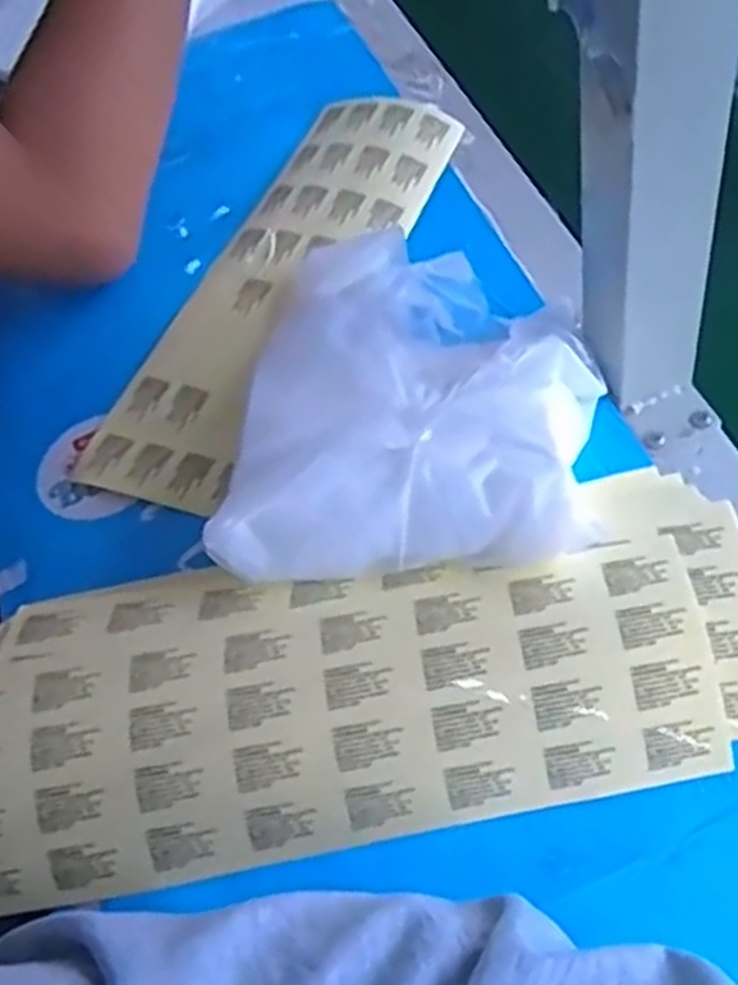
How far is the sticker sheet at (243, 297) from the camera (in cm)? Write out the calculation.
Edges: (414, 102), (133, 499)
Actual size: about 25.7 cm
Size in the image = sqrt((414 - 133)^2 + (499 - 102)^2) = 486 px
Focal length: about 910 px
Depth = focal length * actual size / size in the image = 910 * 25.7 / 486 = 48.1 cm
